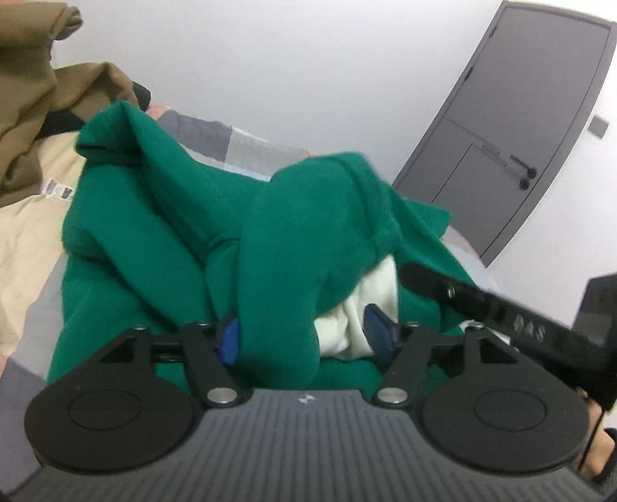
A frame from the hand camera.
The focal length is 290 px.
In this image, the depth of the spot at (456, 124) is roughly 1.4 metres.
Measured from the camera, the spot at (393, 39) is 1.2 metres away.
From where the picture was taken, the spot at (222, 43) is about 1.1 metres away.
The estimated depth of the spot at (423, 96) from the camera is 1.5 metres.
